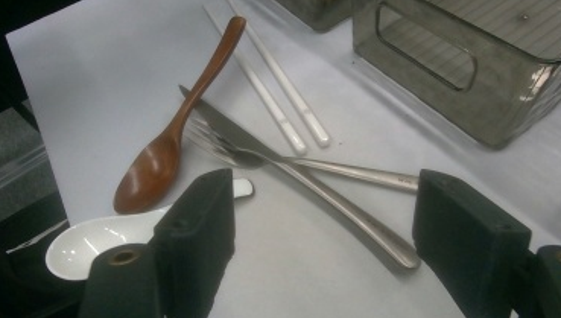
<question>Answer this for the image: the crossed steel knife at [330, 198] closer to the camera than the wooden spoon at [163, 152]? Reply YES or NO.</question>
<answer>YES</answer>
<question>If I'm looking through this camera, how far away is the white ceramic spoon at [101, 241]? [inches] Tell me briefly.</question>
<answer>I'd estimate 9 inches.</answer>
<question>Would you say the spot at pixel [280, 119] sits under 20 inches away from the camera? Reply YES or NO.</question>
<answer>YES</answer>
